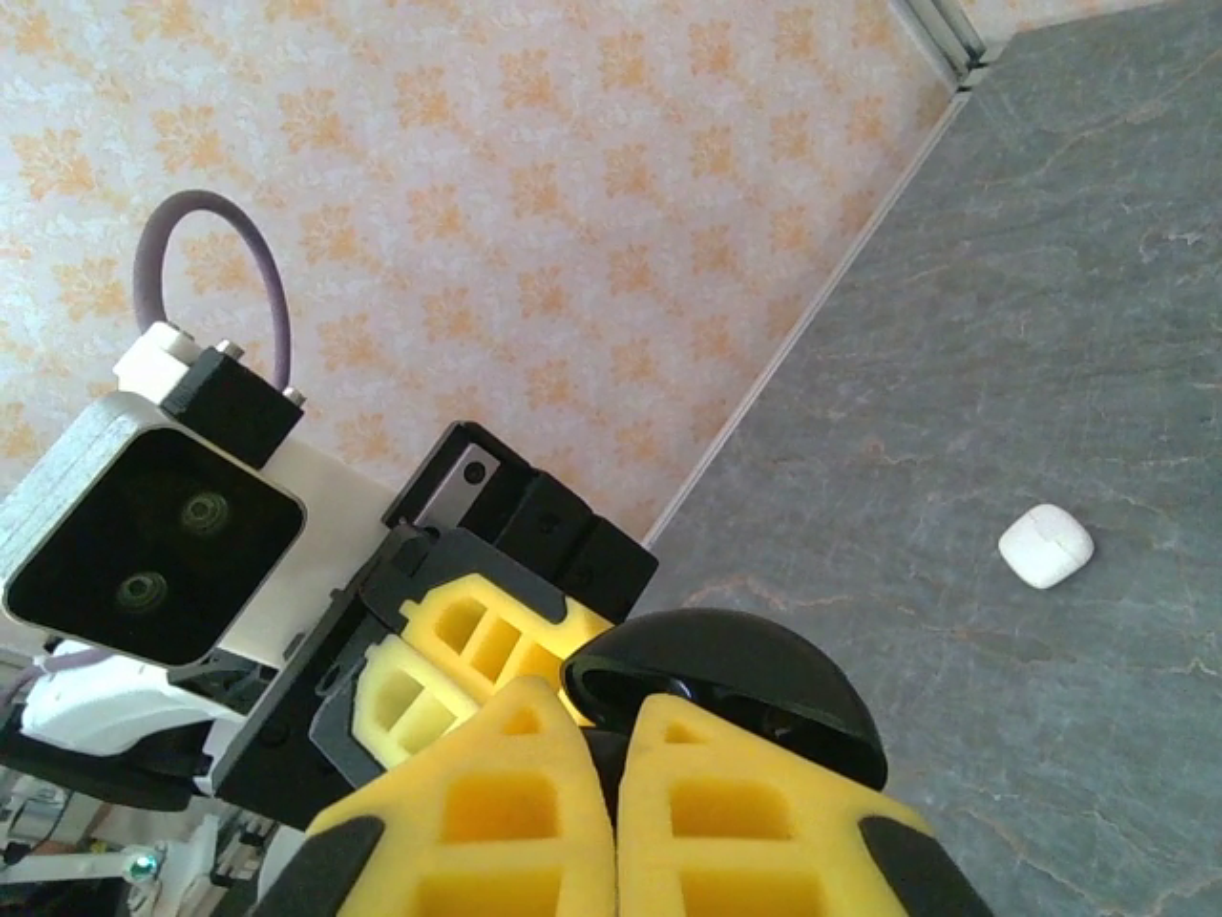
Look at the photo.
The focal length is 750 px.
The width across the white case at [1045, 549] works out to 5 centimeters.
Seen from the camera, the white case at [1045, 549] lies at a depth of 44 centimeters.
